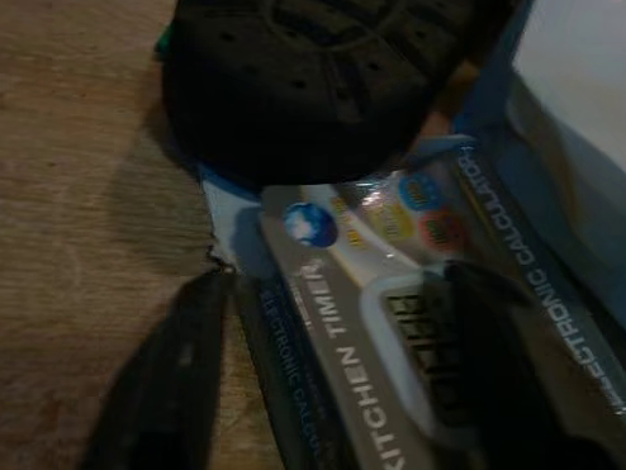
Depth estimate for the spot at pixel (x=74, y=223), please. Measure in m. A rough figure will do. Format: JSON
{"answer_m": 0.11}

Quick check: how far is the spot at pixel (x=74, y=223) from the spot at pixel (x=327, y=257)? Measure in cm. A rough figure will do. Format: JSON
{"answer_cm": 6}

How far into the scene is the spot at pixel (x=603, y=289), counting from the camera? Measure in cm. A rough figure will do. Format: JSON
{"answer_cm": 12}

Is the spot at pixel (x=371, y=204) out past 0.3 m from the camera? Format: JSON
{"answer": false}

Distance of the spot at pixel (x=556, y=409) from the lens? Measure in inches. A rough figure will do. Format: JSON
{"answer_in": 3}

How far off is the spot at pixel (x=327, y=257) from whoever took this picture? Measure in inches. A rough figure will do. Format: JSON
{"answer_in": 4}

